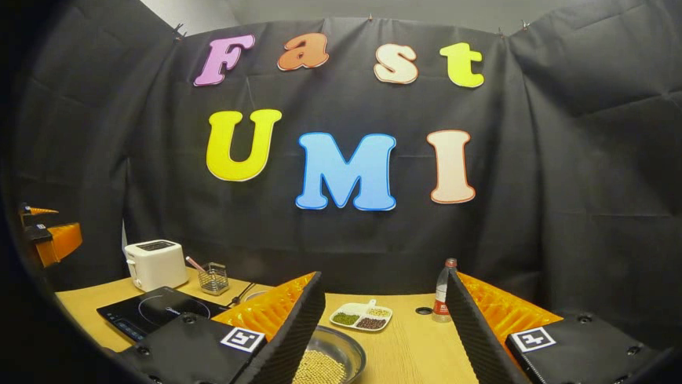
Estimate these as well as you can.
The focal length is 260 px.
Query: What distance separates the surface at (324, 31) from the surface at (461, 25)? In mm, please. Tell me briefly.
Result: About 769 mm apart.
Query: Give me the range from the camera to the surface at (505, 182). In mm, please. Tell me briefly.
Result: I'd say 797 mm.
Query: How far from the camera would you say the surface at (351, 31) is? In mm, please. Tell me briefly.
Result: Around 1007 mm.
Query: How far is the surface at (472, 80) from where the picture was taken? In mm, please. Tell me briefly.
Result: Maybe 886 mm.
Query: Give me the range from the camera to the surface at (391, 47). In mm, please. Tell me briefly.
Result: 979 mm or so.
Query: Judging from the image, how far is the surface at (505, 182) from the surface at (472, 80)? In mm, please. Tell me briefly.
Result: Approximately 529 mm.
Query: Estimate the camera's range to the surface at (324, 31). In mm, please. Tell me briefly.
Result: Looks like 1016 mm.
